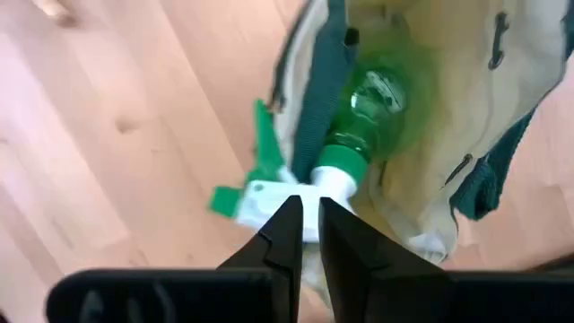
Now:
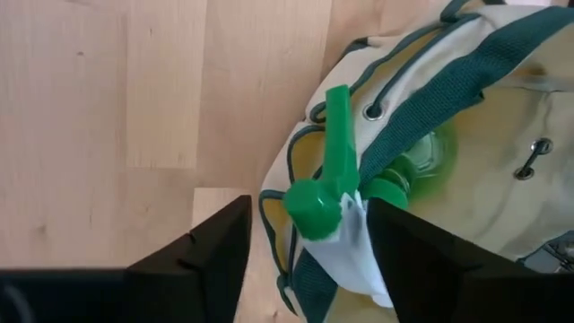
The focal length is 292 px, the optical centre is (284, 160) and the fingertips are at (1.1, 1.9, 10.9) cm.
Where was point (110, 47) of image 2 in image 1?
[163, 138]
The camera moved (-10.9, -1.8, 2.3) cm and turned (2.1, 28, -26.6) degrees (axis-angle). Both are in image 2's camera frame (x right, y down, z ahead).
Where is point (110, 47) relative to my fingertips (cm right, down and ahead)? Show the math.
Same point in image 1: (163, 138)
Lens distortion: small
With the camera's turn undone = (163, 138) rotated by (-2.1, -28, 26.6) degrees = (-25, 27)
Shift in x = -25 - 110 = -135 px
Pixels from centre = -25 - 284 = -309 px
Depth = (focal length * move right - pixels from centre * move ahead) / shift = (292 * (-10.9) - (-309) * 2.3) / (-135) = (-3182.8 - (-710.7)) / (-135) = -2472.1 / (-135) = 18.3 cm
Right of the camera: about -11.1 cm
Down from the camera: about -7.2 cm
From the fingertips = (right, down, depth) - fingertips = (-11.1, -7.2, 18.3) - (1.1, 1.9, 10.9) = (-12.2, -9.1, 7.4) cm
Between the fingers? no
